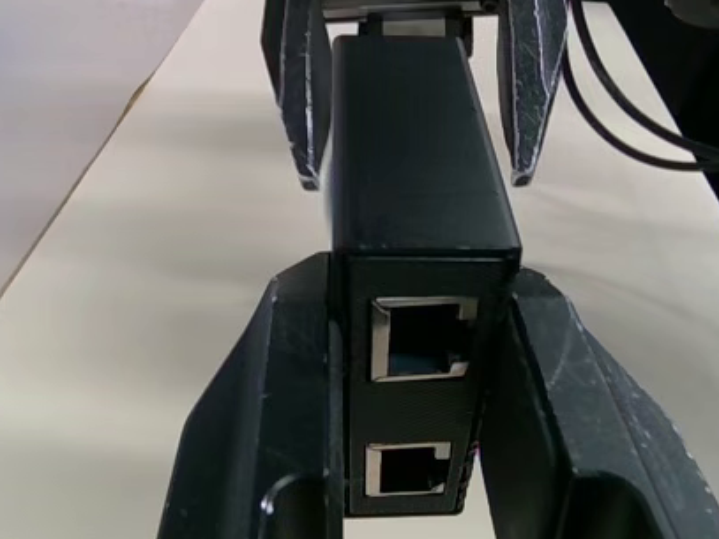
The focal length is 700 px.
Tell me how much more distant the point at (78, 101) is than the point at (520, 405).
39.0 cm
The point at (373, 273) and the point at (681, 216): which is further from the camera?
The point at (681, 216)
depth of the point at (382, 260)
7.4 cm
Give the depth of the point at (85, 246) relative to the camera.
35.5 cm
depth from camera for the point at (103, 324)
31.7 cm
